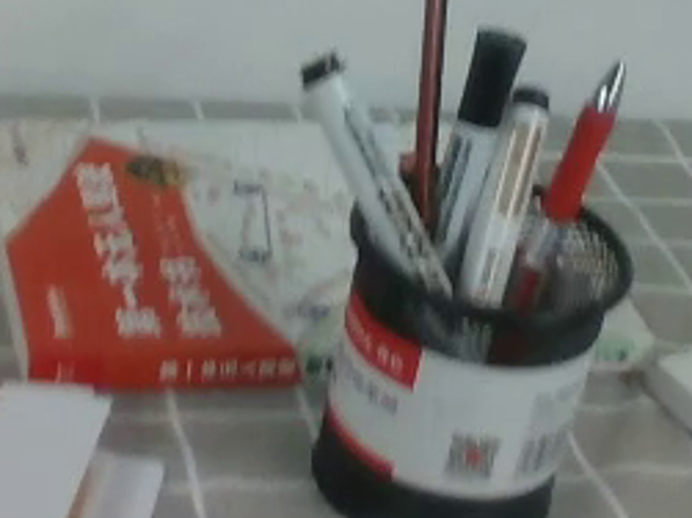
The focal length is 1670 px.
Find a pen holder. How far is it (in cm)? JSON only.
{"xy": [456, 395], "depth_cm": 49.9}
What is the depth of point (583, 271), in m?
0.51
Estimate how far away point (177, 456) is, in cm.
54.7
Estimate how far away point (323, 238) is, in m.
0.64
